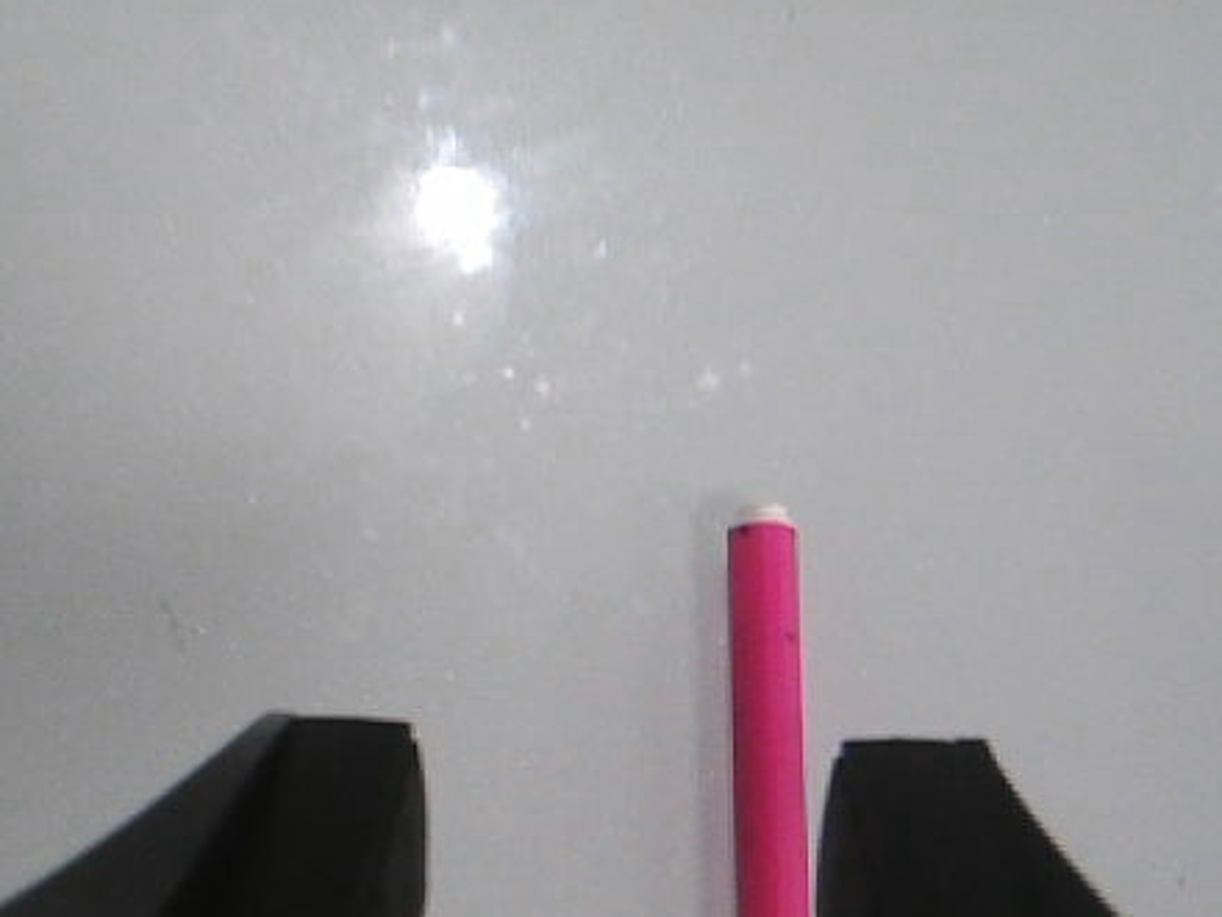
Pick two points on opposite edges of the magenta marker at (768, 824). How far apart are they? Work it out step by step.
Physical span ≈ 1.5 cm
Edge pixels: (733, 826), (803, 824)
Span in pixels = √((803 - 733)² + (826 - 824)²) = 70 px
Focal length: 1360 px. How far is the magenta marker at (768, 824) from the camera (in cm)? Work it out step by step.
Distance = focal length × physical span / span in pixels = 1360 × 1.5 / 70 = 29.1 cm
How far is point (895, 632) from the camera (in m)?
0.310
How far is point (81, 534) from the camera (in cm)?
29.9
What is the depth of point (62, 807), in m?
0.284
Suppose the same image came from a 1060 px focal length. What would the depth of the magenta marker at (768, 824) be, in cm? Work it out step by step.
Distance = focal length × physical span / span in pixels = 1060 × 1.5 / 70 = 22.7 cm
